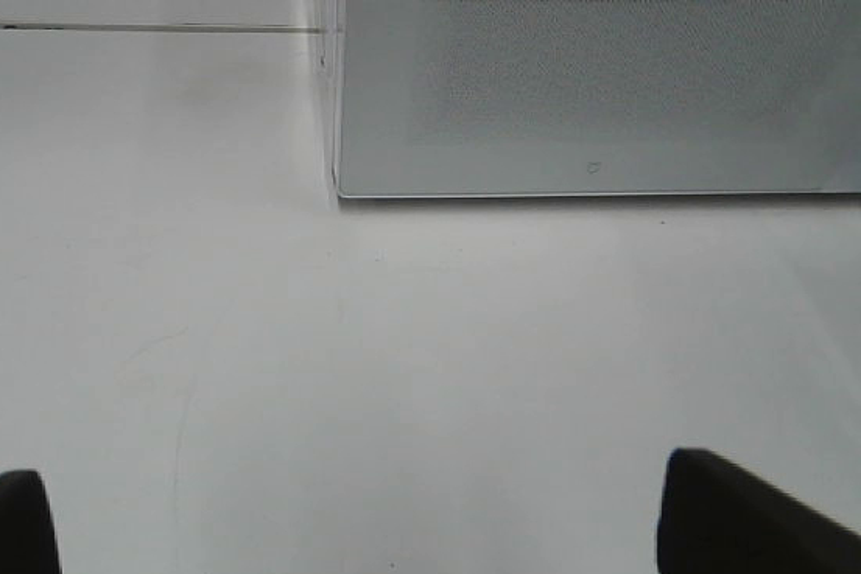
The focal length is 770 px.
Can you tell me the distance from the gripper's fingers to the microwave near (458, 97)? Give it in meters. 0.402 m.
